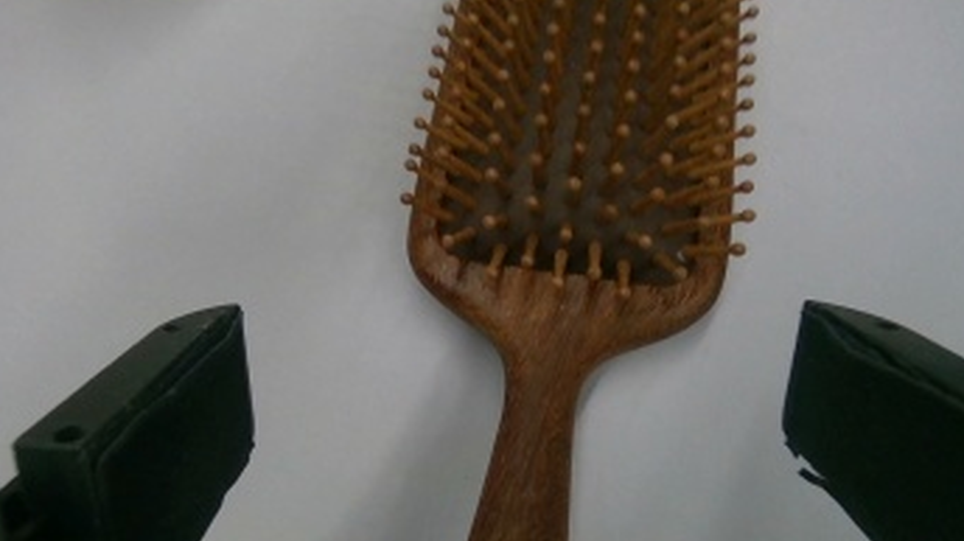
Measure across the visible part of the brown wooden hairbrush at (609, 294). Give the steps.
Actual size ≈ 7.4 cm
Opposite edges: (430, 290), (716, 297)
Size in pixels = sqrt((716 - 430)^2 + (297 - 290)^2) = 286 px
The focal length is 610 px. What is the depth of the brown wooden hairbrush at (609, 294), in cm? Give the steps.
Depth = focal length * actual size / size in pixels = 610 * 7.4 / 286 = 15.8 cm
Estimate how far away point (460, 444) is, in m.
0.16
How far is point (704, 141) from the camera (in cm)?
16.7
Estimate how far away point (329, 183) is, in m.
0.19
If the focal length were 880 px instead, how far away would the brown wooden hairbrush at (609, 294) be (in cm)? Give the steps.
Depth = focal length * actual size / size in pixels = 880 * 7.4 / 286 = 22.8 cm
